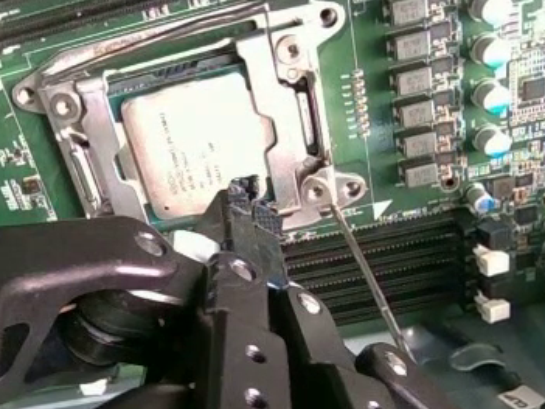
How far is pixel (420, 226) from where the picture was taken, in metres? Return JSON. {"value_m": 0.221}
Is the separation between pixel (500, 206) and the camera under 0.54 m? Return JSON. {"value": true}
